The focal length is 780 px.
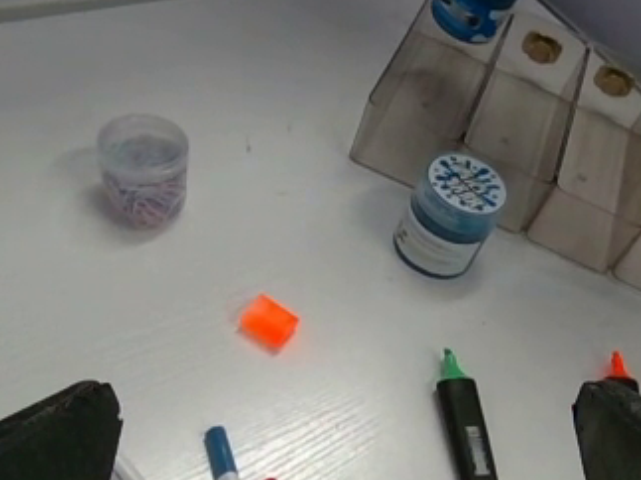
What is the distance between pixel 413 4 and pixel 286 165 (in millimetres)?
306

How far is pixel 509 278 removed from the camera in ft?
1.95

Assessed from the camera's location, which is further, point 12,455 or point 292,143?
point 292,143

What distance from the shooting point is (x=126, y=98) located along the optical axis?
624mm

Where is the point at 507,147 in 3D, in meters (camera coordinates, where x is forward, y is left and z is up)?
(0.700, -0.169, 0.082)

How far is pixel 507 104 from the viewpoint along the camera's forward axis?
74.6cm

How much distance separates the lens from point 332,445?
46.3 cm

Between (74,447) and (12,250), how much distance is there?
0.40 meters

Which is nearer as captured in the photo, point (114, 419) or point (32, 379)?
point (114, 419)

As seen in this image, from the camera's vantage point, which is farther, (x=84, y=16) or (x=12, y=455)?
(x=84, y=16)

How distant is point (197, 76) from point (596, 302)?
37.3cm

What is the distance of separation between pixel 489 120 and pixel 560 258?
164 millimetres

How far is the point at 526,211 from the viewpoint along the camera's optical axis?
614 millimetres

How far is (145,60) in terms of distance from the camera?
2.163 feet

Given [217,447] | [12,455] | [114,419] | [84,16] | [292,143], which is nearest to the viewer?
[12,455]

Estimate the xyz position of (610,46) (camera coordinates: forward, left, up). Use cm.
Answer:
(90.6, -33.9, 22.5)

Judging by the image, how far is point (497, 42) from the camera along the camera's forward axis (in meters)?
0.75

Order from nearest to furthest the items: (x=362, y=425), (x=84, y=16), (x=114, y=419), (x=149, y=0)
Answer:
(x=114, y=419) < (x=362, y=425) < (x=84, y=16) < (x=149, y=0)

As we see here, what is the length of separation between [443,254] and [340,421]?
0.15 meters

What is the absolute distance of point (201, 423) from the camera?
45.3cm

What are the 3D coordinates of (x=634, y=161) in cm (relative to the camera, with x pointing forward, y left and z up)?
(70.1, -28.8, 7.2)

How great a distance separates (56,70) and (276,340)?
0.29m

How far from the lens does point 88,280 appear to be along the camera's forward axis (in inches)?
19.79
